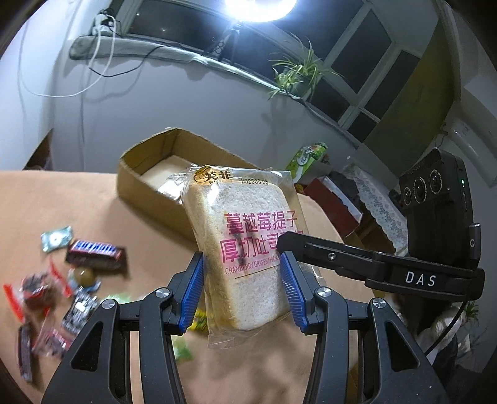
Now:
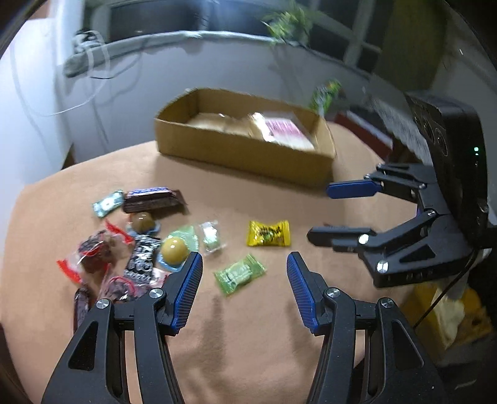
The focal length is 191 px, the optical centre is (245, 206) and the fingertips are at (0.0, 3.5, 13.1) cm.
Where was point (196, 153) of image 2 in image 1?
[151, 212]
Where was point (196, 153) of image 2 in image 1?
[152, 211]
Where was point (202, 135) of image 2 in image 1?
[161, 199]
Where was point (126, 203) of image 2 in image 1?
[69, 255]
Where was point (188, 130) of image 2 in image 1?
[146, 188]
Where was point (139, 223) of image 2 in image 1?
[80, 277]
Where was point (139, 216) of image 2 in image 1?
[80, 269]
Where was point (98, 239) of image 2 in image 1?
[41, 283]
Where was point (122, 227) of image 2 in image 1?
[64, 273]
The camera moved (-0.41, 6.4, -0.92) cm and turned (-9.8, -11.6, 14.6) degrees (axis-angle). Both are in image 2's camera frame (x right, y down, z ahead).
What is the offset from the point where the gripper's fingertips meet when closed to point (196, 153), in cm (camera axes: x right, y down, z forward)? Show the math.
In image 1: (151, 212)
Lens distortion: too large to triangulate
Estimated depth ≈ 24.6 cm
Right of the camera ≈ -6.5 cm
Down from the camera ≈ -7.2 cm
From the fingertips = (right, down, depth) - fingertips = (-6.5, -7.2, 24.6) - (0.0, 3.5, 13.1) = (-6.5, -10.7, 11.5) cm
Between the fingers? no
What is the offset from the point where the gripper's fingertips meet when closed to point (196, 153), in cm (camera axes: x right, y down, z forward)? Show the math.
In image 1: (152, 211)
Lens distortion: too large to triangulate
Estimated depth ≈ 24.6 cm
Right of the camera ≈ -6.5 cm
Down from the camera ≈ -7.2 cm
From the fingertips = (right, down, depth) - fingertips = (-6.5, -7.2, 24.6) - (0.0, 3.5, 13.1) = (-6.5, -10.7, 11.5) cm
Between the fingers? no
